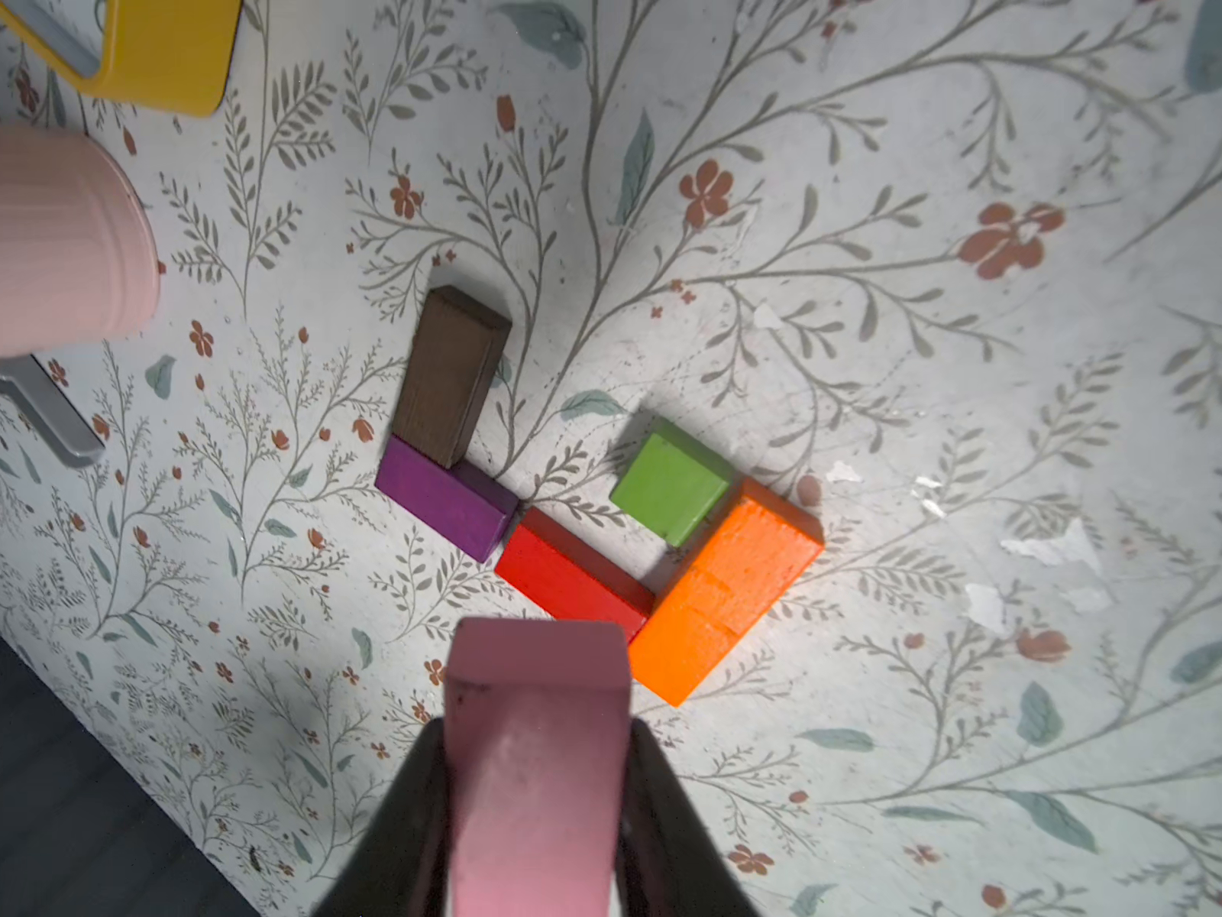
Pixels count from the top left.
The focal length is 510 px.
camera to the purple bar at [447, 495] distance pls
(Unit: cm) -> About 21.1 centimeters.
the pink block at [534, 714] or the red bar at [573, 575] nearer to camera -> The pink block is closest.
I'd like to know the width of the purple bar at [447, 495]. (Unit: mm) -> I'd put it at 31 millimeters.
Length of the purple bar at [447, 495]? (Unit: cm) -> 6.0 centimeters or so.
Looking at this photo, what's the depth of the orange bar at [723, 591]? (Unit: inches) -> About 7.1 inches from the camera.
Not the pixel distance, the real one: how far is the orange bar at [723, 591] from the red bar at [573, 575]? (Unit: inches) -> Just about 2.2 inches.
